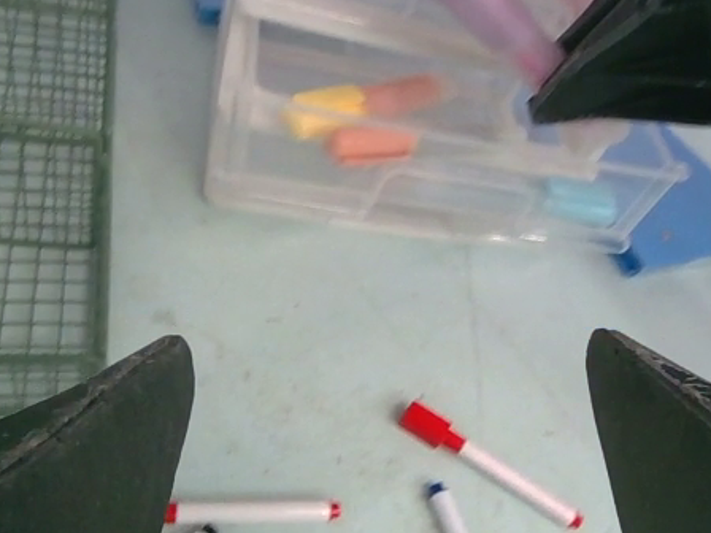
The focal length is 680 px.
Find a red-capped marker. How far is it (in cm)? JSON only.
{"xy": [427, 422], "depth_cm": 34.9}
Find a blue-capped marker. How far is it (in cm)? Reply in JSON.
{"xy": [440, 500], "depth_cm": 32.8}
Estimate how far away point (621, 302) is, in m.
0.471
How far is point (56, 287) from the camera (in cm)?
33.9
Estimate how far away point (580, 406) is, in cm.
40.1
